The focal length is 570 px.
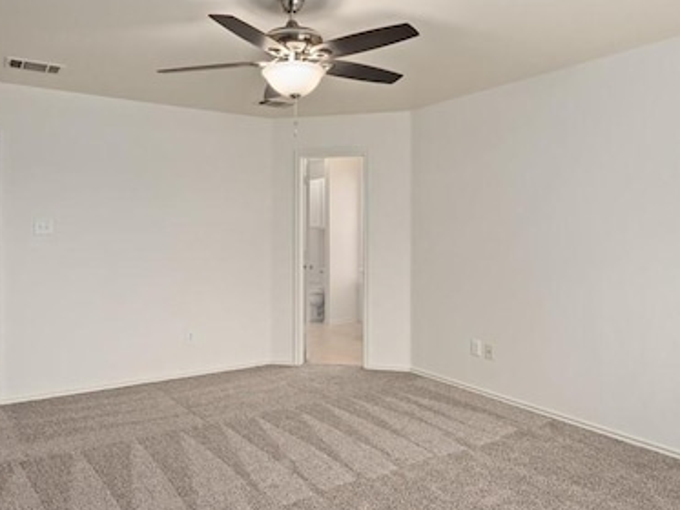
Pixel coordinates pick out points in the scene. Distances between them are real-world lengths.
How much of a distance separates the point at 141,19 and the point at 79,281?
95.0 inches

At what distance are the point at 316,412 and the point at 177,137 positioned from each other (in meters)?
2.63

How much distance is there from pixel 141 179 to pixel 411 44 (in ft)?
8.59

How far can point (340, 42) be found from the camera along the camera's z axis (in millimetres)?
2399

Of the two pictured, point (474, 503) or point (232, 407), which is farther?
point (232, 407)

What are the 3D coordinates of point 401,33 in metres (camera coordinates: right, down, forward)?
(0.25, -0.90, 2.28)

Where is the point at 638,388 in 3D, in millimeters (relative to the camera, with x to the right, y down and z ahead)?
(1811, 810, 3514)

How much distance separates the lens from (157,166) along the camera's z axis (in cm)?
481

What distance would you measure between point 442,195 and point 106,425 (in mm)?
3116

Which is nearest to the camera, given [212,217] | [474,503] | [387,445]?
[474,503]

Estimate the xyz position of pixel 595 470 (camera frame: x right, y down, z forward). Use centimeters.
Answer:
(138, 117, 313)

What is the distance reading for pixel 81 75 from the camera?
390cm

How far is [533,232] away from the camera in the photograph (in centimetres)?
411

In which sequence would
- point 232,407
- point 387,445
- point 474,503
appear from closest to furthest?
point 474,503 → point 387,445 → point 232,407

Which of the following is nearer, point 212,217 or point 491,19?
point 491,19

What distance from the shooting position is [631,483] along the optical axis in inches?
118

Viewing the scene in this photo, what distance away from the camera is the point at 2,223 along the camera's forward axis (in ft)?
13.7

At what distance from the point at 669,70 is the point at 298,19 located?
2.15 meters

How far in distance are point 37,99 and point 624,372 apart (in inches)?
179

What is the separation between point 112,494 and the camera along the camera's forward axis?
2752 millimetres

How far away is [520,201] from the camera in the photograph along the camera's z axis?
4.19 meters

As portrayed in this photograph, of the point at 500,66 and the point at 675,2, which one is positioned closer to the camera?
the point at 675,2

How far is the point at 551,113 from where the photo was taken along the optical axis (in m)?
3.94
